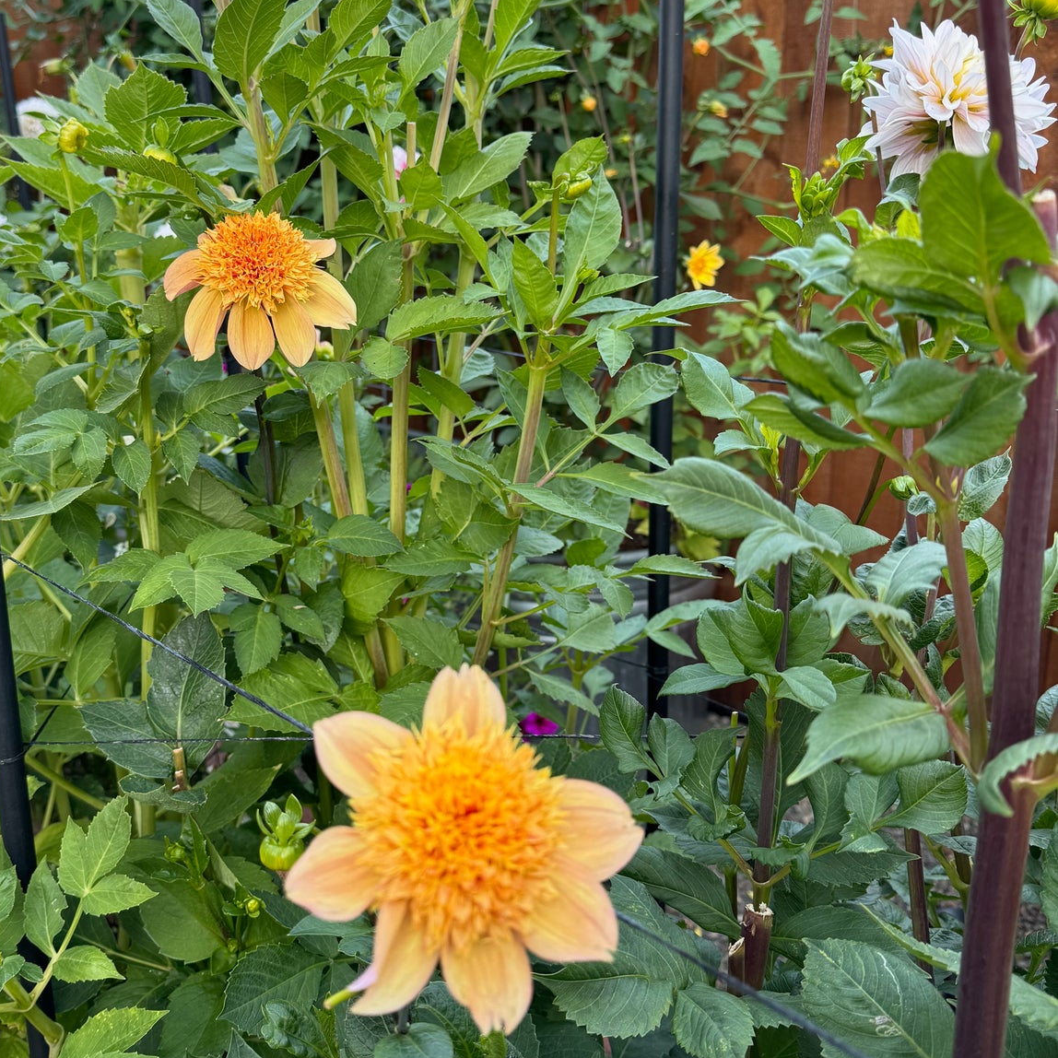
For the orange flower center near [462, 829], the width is 0.06 m.
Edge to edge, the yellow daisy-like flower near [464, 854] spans 0.10 m.
